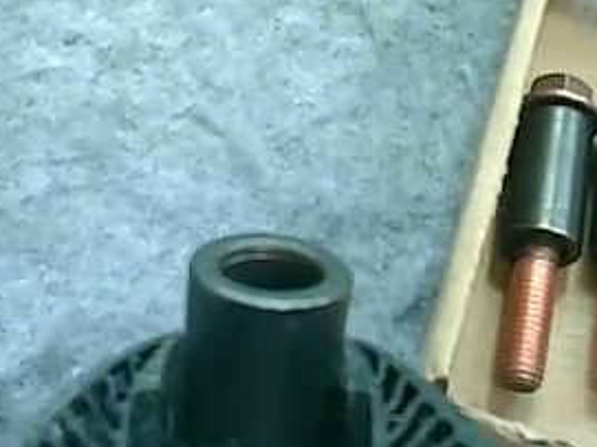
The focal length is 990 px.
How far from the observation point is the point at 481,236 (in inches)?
6.67

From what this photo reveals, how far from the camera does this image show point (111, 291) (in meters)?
0.217

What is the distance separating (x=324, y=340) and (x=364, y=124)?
13.3 centimetres

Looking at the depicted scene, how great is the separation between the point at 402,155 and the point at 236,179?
40mm

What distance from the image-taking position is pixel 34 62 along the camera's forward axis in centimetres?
24.8

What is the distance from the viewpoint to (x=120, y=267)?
220mm

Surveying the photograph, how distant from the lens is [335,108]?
0.800 ft

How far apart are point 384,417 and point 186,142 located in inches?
5.45

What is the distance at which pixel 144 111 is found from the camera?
0.241 metres

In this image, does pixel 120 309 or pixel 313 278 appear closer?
pixel 313 278

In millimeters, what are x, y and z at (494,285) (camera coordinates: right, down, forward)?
(43, 14, 219)

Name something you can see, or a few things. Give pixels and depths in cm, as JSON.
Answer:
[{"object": "sleeve", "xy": [265, 342], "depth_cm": 11.2}]

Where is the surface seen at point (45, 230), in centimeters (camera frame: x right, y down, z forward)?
(-5.7, 0.1, 22.4)

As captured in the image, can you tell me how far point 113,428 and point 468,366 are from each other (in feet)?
0.379

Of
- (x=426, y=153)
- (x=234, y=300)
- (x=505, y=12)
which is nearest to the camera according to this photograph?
(x=234, y=300)

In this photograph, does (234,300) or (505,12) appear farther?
(505,12)

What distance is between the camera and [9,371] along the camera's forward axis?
208 millimetres

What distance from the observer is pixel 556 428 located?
204 millimetres
